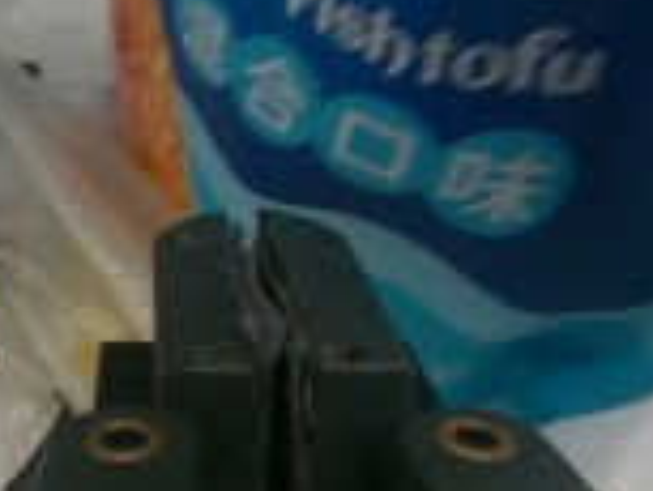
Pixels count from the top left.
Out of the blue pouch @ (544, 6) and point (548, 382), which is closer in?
the blue pouch @ (544, 6)
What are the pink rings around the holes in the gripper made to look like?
The rings aren't pink; they're brass-coloured.
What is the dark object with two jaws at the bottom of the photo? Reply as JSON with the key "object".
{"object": "gripper"}
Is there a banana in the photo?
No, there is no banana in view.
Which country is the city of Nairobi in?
Nairobi is in Kenya.
